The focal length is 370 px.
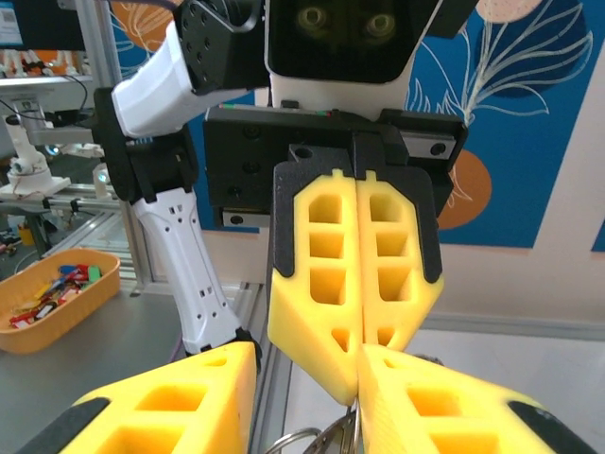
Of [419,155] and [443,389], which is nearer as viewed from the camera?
[443,389]

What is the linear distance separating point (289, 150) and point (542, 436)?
0.098 metres

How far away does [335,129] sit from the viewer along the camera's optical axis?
0.421 feet

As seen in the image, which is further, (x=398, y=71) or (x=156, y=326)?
(x=156, y=326)

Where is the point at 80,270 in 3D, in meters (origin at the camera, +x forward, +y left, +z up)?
(0.786, 0.469, -0.094)

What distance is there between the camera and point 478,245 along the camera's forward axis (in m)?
0.724

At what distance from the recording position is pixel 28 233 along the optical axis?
2501 mm

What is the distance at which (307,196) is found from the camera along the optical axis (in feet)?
0.367

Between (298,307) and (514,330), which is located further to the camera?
(514,330)

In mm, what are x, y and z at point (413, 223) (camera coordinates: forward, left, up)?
(113, -34, 1)

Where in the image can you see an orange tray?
(57, 298)

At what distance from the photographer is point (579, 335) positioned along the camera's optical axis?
2.421ft

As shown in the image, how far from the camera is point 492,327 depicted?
75.0cm

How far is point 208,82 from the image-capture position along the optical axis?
0.805 ft

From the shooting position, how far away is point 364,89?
139 millimetres

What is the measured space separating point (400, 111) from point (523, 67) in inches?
22.60

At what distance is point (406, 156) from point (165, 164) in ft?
1.185

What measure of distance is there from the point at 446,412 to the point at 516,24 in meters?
0.662
